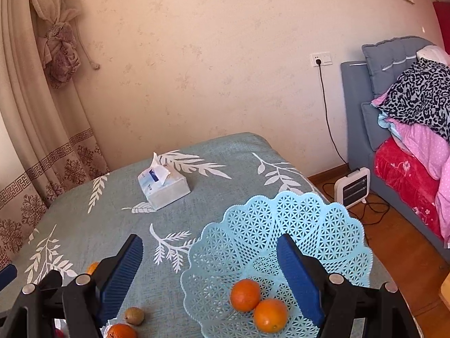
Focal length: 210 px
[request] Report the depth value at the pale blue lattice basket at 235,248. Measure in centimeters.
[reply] Somewhere near 28.1cm.
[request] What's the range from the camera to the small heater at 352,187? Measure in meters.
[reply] The camera is 1.044m from the small heater at 352,187.
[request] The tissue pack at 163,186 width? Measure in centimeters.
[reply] Maybe 8.8cm.
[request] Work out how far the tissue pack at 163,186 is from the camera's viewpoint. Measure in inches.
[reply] About 17.0in.
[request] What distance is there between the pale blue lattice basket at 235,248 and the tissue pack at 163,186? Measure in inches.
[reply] It comes to 8.6in.
